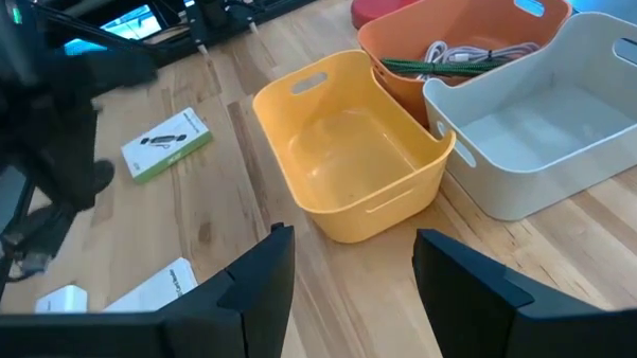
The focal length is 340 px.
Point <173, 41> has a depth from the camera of 67 centimetres.
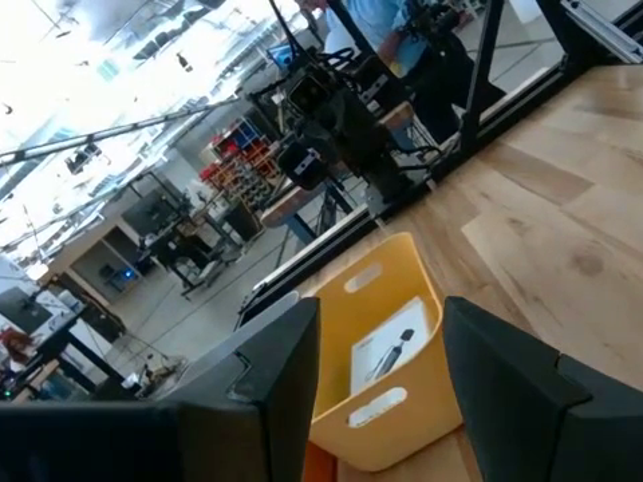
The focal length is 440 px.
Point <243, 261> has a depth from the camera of 423 centimetres.
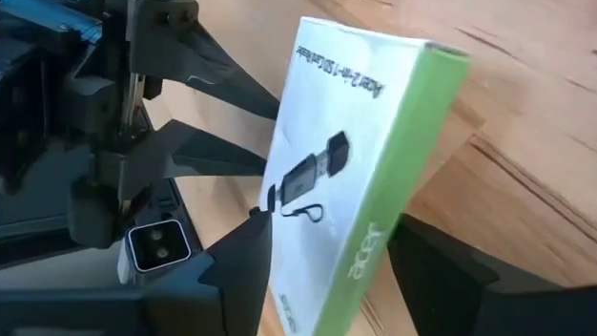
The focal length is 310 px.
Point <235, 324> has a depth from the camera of 7 centimetres.
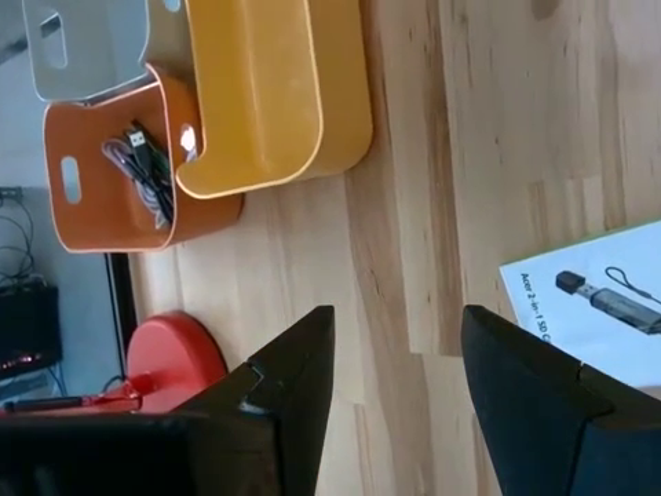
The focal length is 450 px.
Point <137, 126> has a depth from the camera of 48 centimetres.
